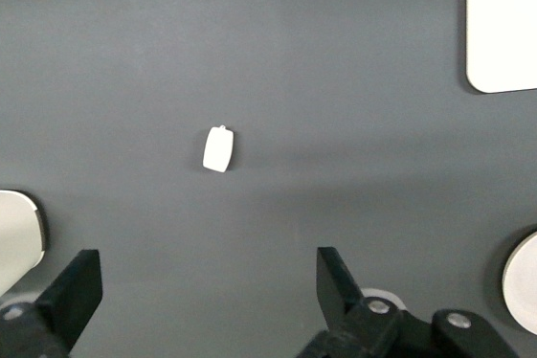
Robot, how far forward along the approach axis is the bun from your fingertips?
approximately 0.396 m

